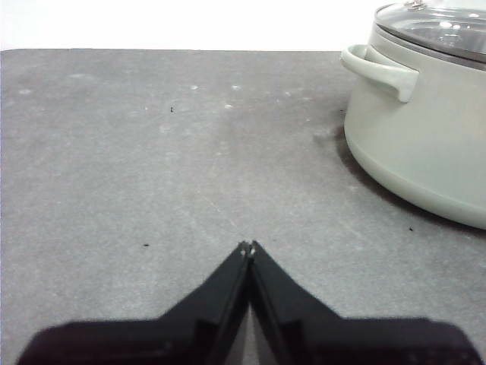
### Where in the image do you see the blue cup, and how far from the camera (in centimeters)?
No blue cup in view.

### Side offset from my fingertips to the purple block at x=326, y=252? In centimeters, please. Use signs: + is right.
Not in the image.

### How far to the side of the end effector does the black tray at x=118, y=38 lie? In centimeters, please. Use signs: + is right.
Not in this picture.

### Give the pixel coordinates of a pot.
x=424, y=129

